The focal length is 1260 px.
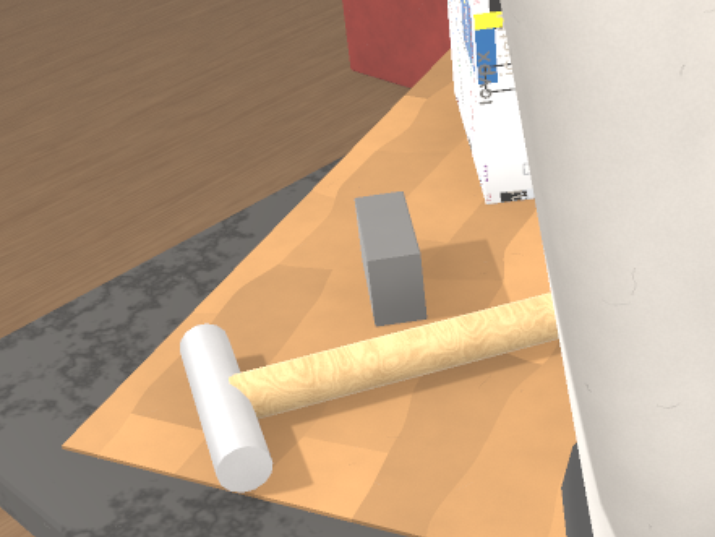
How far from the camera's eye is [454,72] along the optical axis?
3.044 ft

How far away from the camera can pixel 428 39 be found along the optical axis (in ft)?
8.203

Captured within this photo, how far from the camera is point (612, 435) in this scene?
0.339 m

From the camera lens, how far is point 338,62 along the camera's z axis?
9.112ft

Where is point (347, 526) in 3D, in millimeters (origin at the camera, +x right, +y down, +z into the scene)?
(-4, 117, 570)

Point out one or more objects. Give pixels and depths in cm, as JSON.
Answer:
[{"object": "hammer", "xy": [336, 375], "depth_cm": 63.2}, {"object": "block", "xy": [391, 258], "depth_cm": 67.7}]

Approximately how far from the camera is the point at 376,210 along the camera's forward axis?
2.365ft

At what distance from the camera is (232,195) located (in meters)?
2.295

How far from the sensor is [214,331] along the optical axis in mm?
669

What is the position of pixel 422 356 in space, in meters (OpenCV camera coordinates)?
(0.033, 0.045, 0.640)

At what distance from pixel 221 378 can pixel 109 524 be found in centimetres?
9.0

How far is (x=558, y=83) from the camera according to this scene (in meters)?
0.286
